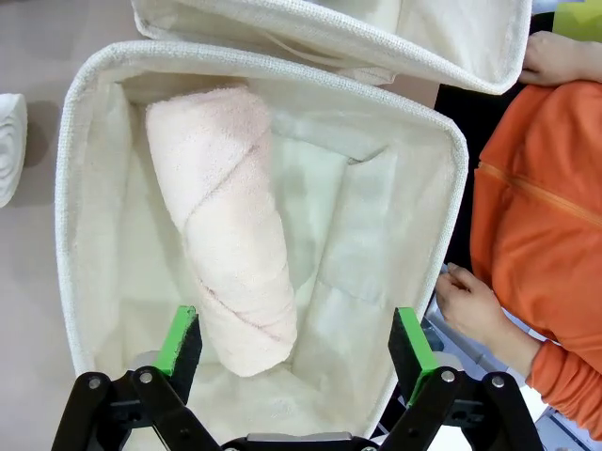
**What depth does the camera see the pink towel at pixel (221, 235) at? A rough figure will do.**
20 cm

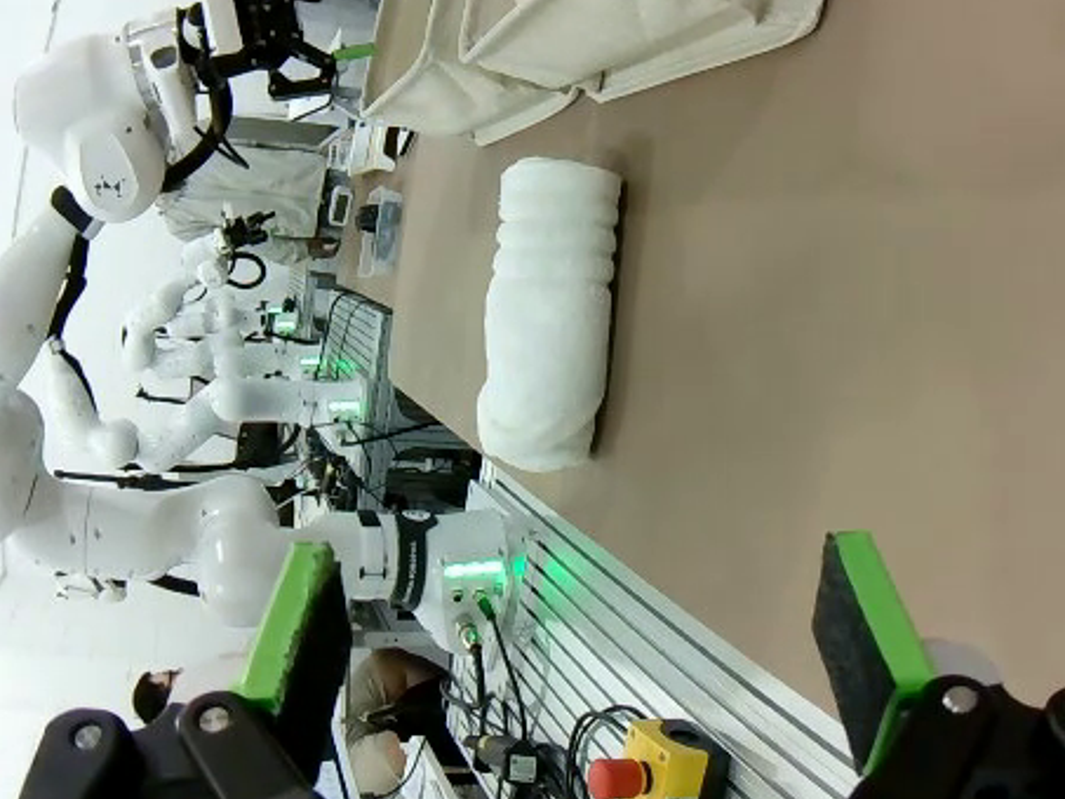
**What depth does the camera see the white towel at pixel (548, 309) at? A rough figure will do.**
55 cm

